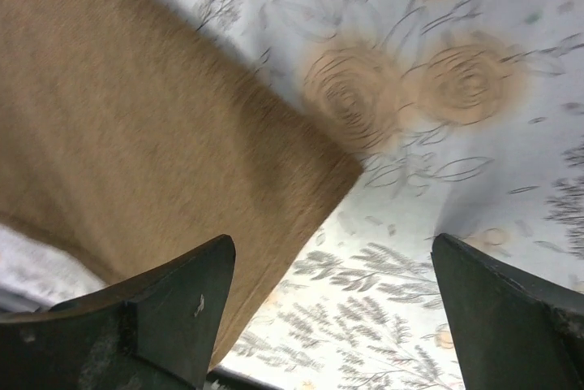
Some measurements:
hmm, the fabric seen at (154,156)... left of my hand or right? left
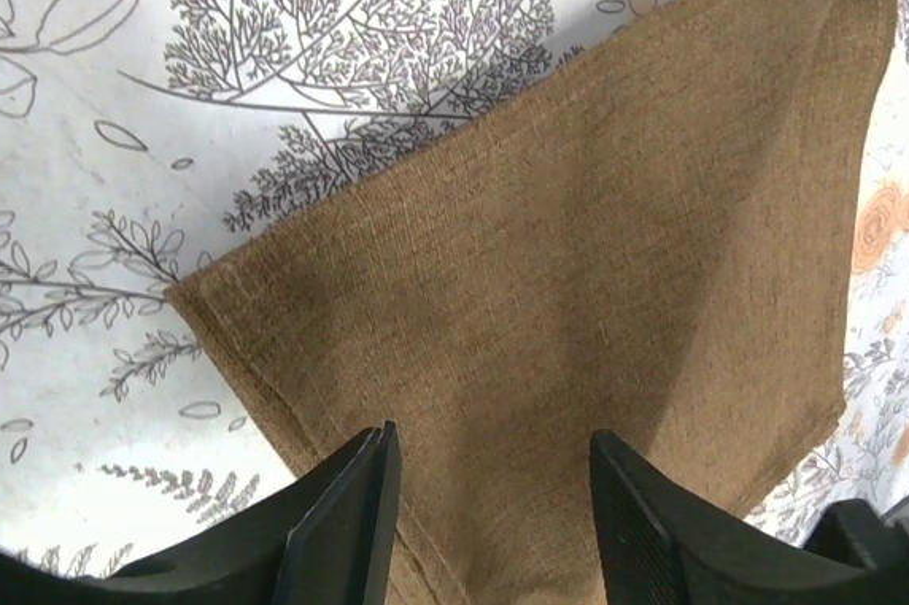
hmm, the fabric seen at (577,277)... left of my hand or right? right
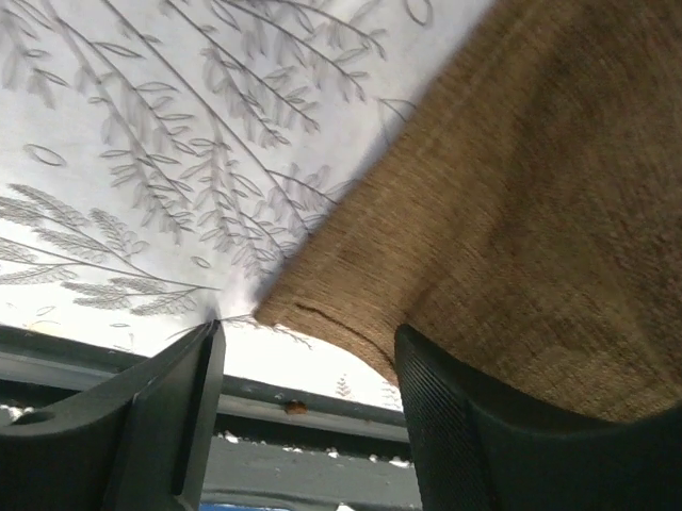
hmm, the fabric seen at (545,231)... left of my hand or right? right
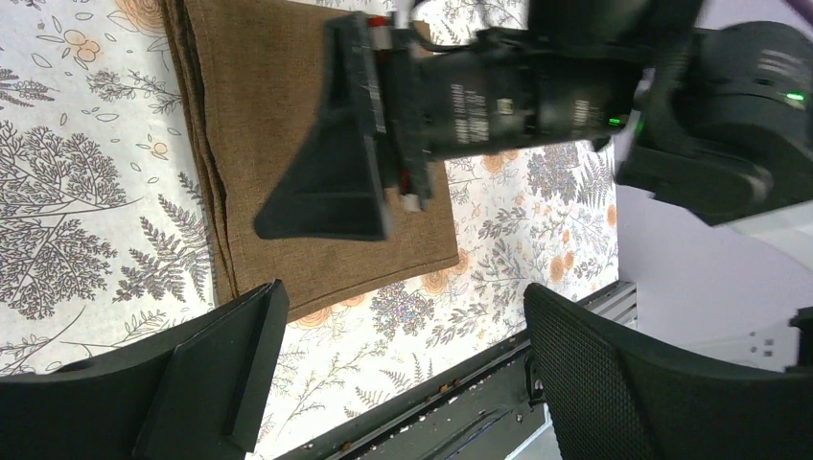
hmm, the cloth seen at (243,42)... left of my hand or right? left
